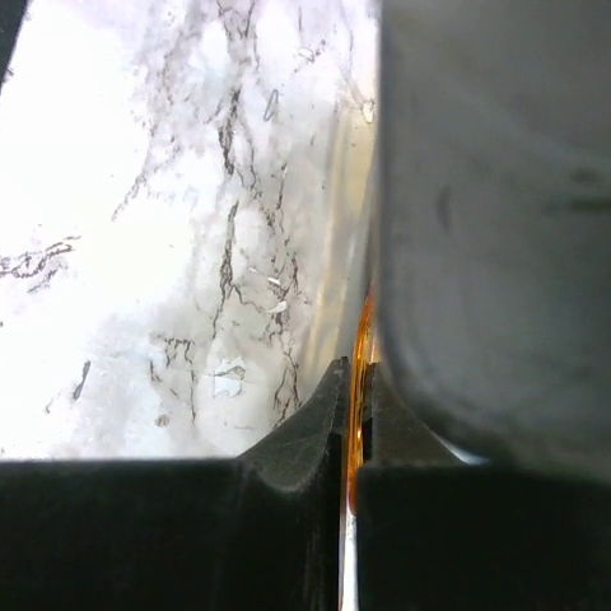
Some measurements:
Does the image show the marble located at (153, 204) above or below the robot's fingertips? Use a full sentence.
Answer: The marble located at (153, 204) appears above the robot's fingertips in the image.
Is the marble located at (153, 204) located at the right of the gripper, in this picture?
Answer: no
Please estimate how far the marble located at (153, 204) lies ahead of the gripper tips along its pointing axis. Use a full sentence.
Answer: The marble located at (153, 204) lies ahead of the gripper tips, along the gripper axis, by 5.3 cm.
